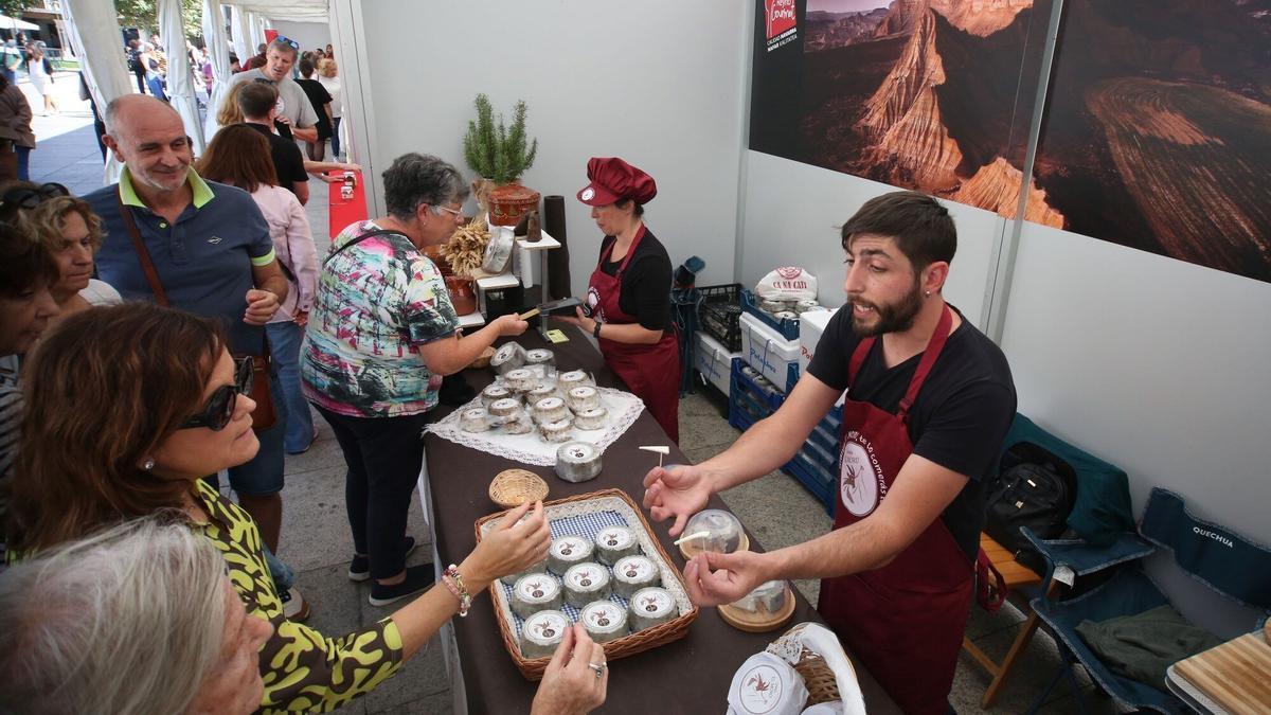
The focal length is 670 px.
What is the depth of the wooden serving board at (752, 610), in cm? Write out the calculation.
Endpoints: (726, 622), (793, 591)
Physical span ≈ 18.6 cm
Span in the image = √((793 − 726)² + (622 − 591)²) = 74 px
Distance = focal length × physical span / span in the image = 670 × 18.6 / 74 = 168.4 cm
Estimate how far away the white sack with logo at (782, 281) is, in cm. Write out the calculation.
Endpoints: (755, 286), (817, 287)
Physical span ≈ 40.1 cm
Span in the image = √((817 − 755)² + (287 − 286)²) = 62 px
Distance = focal length × physical span / span in the image = 670 × 40.1 / 62 = 433.3 cm
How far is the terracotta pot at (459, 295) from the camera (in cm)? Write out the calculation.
Endpoints: (454, 275), (464, 315)
Physical span ≈ 21.9 cm
Span in the image = √((464 − 454)² + (315 − 275)²) = 41 px
Distance = focal length × physical span / span in the image = 670 × 21.9 / 41 = 357.9 cm
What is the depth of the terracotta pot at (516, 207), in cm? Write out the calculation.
Endpoints: (487, 204), (539, 204)
Physical span ≈ 31.5 cm
Span in the image = 539 − 487 = 52 px
Distance = focal length × physical span / span in the image = 670 × 31.5 / 52 = 405.9 cm
